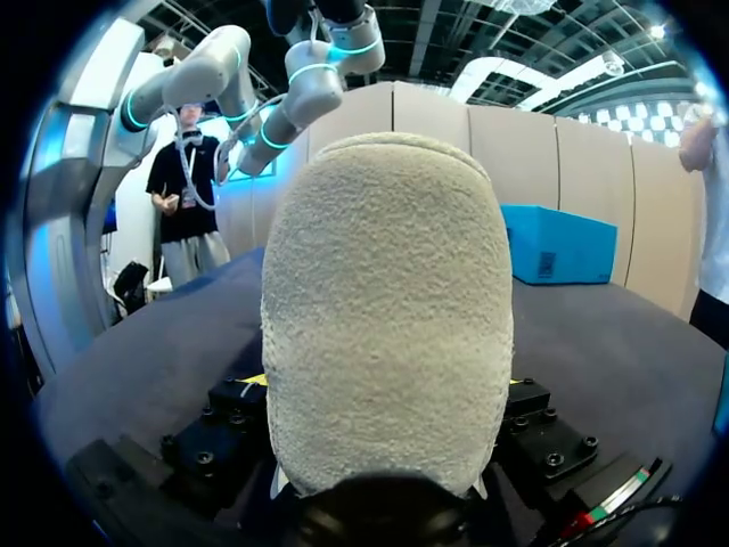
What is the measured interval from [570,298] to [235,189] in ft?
7.466

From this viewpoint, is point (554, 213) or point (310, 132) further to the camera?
point (310, 132)

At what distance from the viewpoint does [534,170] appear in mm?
1518

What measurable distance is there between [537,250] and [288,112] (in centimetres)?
54.1

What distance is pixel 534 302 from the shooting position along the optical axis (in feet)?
0.977

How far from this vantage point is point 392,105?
137.1cm

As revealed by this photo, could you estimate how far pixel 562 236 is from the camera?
0.347 metres

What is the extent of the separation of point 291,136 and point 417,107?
4.635 feet

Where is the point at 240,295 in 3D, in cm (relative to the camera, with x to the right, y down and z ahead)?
(-20.4, 2.2, 30.8)

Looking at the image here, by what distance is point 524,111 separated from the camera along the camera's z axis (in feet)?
4.509

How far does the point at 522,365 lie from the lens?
0.168 metres

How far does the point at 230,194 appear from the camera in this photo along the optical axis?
1720 millimetres

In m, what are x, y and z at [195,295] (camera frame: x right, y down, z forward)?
(-0.291, 0.024, 0.294)

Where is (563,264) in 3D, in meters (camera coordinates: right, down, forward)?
(0.352, -0.030, 0.364)

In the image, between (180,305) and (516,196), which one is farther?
(516,196)

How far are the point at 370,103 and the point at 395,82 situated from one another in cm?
25.3

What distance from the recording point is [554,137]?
135.0 cm

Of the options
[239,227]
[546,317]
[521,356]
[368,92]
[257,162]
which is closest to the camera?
[521,356]

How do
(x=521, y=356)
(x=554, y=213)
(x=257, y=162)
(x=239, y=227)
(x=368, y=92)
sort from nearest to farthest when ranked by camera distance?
(x=521, y=356)
(x=554, y=213)
(x=257, y=162)
(x=368, y=92)
(x=239, y=227)

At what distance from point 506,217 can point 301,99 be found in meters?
0.471

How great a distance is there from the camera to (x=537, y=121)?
1.363 m

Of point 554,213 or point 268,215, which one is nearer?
point 554,213

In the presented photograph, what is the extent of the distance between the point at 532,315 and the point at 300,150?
205.3 cm
